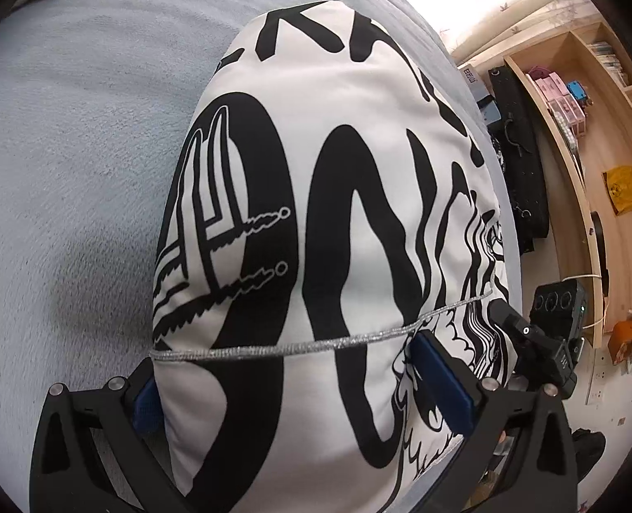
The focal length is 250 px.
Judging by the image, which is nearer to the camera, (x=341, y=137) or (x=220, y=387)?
(x=220, y=387)

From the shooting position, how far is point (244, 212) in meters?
0.072

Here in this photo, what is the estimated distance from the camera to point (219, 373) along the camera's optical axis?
6.3 centimetres

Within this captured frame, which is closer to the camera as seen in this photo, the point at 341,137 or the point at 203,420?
the point at 203,420

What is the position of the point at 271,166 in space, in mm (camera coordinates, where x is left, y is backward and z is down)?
(14, -75, -28)

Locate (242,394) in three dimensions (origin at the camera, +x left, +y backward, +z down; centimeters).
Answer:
(2.0, -6.2, 3.9)

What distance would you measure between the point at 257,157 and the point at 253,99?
1.04 inches

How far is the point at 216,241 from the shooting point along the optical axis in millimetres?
71

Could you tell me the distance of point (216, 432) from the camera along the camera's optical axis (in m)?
0.060

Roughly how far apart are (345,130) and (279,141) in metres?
0.028

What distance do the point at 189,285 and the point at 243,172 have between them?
0.039 metres

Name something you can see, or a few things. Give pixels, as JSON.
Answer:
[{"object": "thin silver cord", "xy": [293, 347]}, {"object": "folded white garment", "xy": [331, 207]}, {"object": "black bag", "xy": [521, 158]}, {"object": "pale grey-blue bedspread", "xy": [83, 158]}]

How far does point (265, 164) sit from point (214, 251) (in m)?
0.031

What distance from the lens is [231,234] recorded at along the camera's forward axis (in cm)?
7.1

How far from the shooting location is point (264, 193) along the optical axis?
0.241 feet

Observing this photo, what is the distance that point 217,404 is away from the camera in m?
0.061

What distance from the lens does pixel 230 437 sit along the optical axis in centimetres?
6.0
